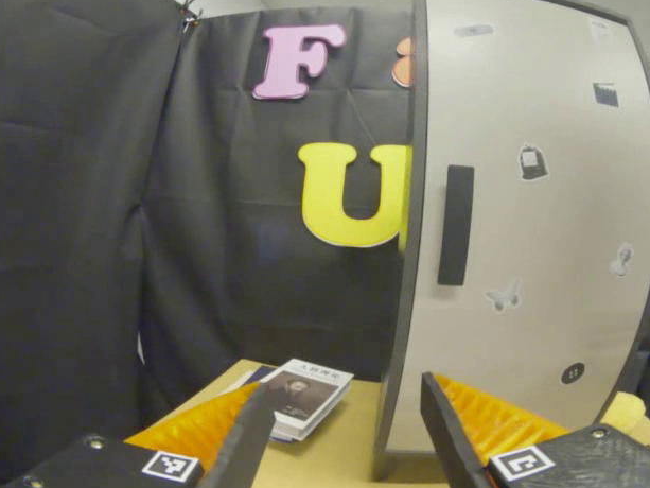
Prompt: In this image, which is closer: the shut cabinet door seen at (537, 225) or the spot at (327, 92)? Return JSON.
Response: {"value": "shut cabinet door seen at (537, 225)"}

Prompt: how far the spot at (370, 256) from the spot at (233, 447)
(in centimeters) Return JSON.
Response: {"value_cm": 88.3}

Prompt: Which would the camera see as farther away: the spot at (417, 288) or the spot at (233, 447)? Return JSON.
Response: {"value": "spot at (417, 288)"}

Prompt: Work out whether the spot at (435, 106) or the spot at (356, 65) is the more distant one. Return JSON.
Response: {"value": "spot at (356, 65)"}

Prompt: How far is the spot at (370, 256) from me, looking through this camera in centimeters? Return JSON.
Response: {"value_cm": 96.1}

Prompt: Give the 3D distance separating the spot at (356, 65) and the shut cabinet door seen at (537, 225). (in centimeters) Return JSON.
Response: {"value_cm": 90.4}

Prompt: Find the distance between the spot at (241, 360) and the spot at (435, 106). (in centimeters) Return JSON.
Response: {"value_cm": 103.3}

